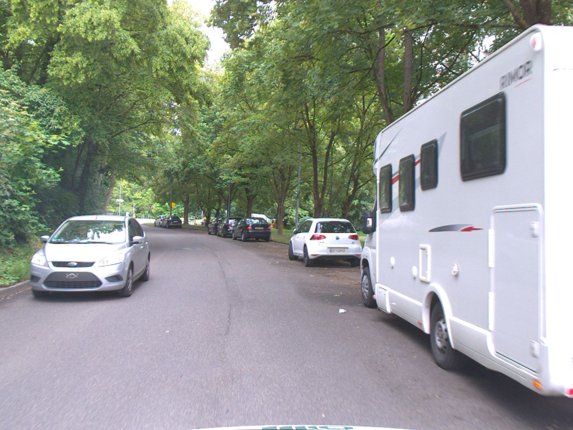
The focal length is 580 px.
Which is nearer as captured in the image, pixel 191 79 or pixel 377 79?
pixel 377 79

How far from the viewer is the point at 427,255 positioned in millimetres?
6498

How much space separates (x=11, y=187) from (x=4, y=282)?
8.61ft

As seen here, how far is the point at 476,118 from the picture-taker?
16.6 ft

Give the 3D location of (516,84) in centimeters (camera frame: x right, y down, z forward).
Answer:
(174, -94, 439)

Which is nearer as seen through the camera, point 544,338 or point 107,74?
point 544,338

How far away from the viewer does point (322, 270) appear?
56.2 feet

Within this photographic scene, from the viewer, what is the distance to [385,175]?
27.2 ft

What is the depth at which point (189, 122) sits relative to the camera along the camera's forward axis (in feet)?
98.8

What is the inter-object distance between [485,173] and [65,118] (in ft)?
51.3

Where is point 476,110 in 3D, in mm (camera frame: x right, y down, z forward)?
(1695, -883, 5166)

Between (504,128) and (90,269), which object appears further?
(90,269)

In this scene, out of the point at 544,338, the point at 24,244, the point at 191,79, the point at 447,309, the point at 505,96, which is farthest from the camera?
the point at 191,79

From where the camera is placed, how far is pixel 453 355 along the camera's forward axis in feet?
18.7

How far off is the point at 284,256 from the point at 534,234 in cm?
1817

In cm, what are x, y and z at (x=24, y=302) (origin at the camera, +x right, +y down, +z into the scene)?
(-457, 145, 1003)

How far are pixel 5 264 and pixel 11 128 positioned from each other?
2.94 m

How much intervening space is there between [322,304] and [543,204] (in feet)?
21.0

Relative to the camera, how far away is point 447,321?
6.05m

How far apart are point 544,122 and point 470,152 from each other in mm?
1354

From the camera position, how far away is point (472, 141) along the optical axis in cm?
527

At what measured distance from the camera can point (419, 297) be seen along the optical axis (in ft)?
22.4

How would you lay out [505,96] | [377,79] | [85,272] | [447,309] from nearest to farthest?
[505,96], [447,309], [85,272], [377,79]
